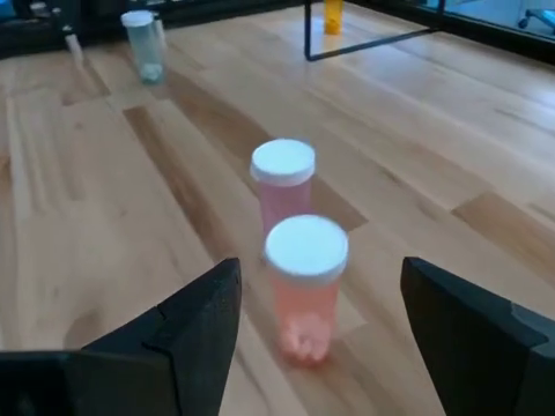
how far r the fingers from the red bottle at pixel 306,290
Measure in m.
-> 0.012 metres.
